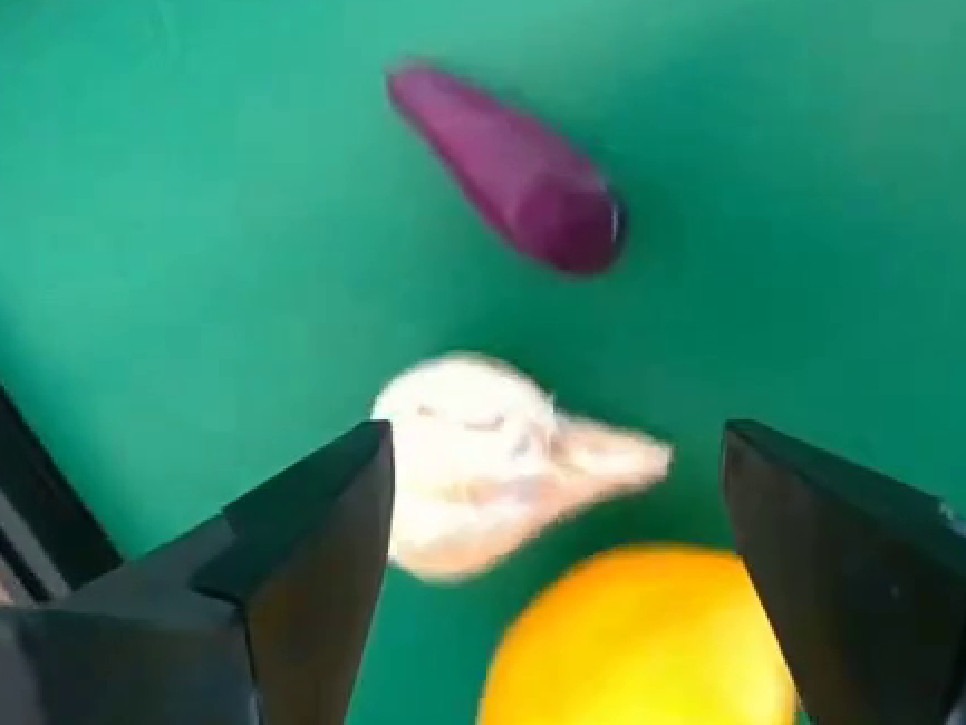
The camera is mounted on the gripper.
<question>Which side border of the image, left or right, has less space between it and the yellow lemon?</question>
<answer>Right</answer>
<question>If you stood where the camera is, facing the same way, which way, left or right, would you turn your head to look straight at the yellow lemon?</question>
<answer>Right</answer>
